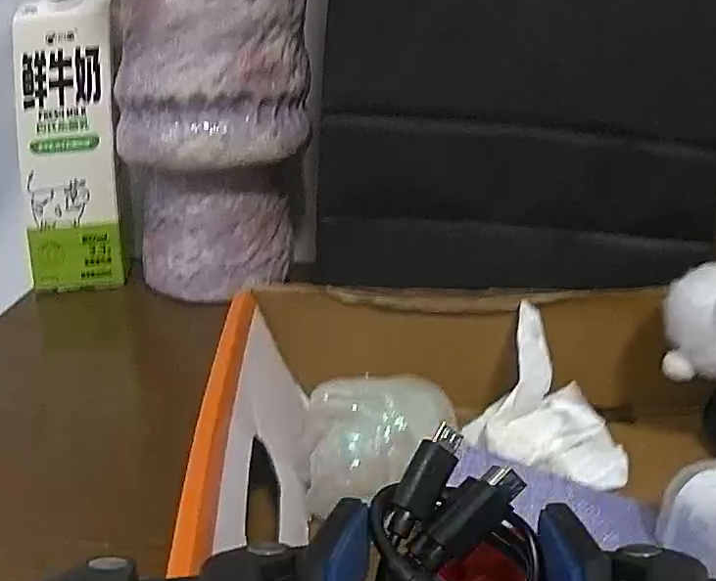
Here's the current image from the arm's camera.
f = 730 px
Taking depth into account, what's the distance between the vase located at 214,114 and the milk carton located at 69,144?

Around 12.4 centimetres.

quick check: the vase located at 214,114 or the cardboard box located at 228,369 closer to cam?

The cardboard box.

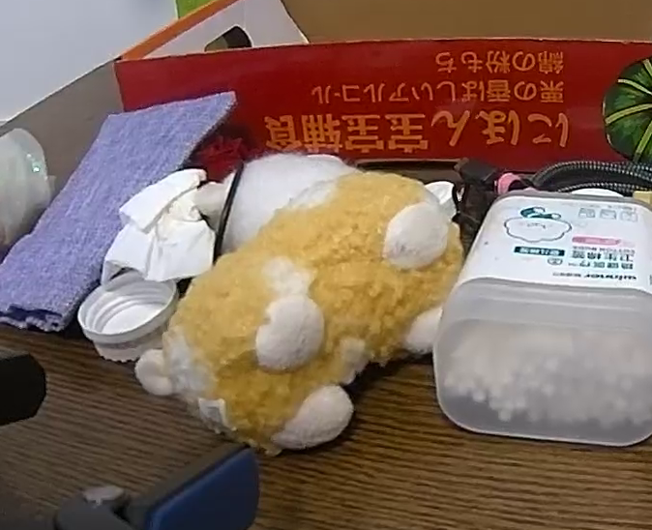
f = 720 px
Taking depth into account, what's the distance between the red box located at 435,100 and the point at 497,298?

Around 16.8 centimetres.

quick check: the point at 212,244 or the point at 126,63 closer to cam?

The point at 212,244.

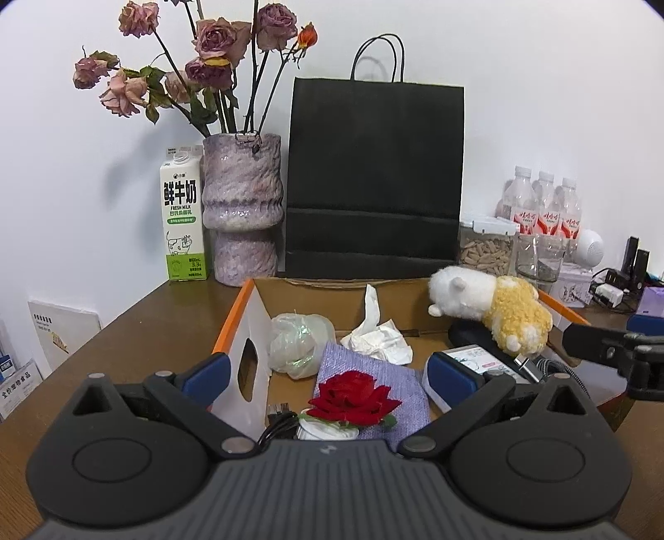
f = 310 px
Taking depth into account, what's the distance between the plastic bag located at 299,341 and the black paper bag located at 374,179?

Around 27.5 centimetres.

quick check: the milk carton located at 183,224 or the white pot located at 326,430 closer to cam?

The white pot.

